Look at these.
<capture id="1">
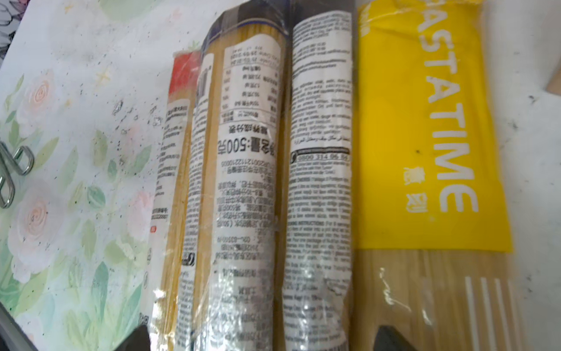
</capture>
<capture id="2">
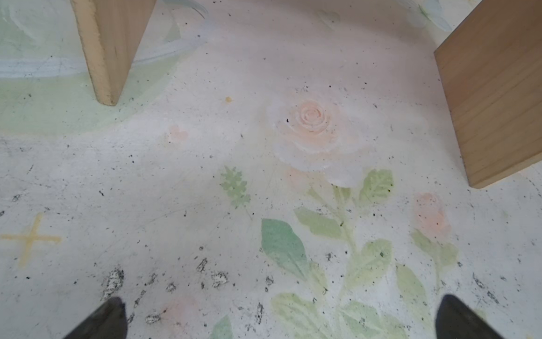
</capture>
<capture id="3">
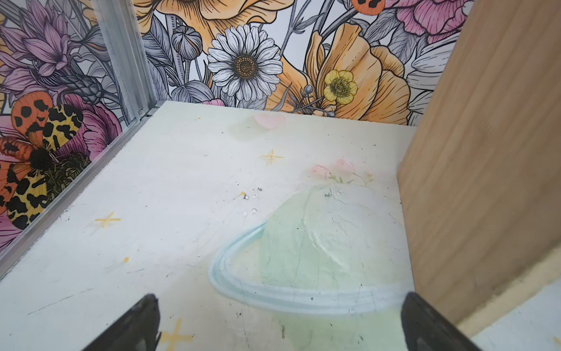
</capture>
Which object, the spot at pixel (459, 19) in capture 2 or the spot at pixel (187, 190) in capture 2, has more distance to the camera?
the spot at pixel (459, 19) in capture 2

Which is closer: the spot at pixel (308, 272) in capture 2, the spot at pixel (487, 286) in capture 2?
the spot at pixel (308, 272) in capture 2

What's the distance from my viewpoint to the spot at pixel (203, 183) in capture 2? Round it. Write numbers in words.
twenty-six centimetres

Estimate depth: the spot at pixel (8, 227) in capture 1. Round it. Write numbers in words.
thirty-five centimetres

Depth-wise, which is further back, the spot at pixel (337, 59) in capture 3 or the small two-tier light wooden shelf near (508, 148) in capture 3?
the spot at pixel (337, 59) in capture 3

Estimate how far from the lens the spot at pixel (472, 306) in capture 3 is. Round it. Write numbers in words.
fourteen centimetres

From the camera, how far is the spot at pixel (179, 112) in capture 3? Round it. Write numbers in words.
forty-one centimetres

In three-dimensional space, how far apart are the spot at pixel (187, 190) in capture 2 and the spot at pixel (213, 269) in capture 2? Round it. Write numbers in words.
six centimetres

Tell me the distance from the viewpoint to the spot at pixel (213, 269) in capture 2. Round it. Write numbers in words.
twenty-four centimetres

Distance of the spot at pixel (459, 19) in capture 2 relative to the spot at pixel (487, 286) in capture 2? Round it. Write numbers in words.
forty-one centimetres

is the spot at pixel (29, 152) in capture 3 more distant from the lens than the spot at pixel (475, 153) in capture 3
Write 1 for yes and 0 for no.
1

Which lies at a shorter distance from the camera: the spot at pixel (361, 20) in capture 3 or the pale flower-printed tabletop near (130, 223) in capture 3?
the pale flower-printed tabletop near (130, 223) in capture 3

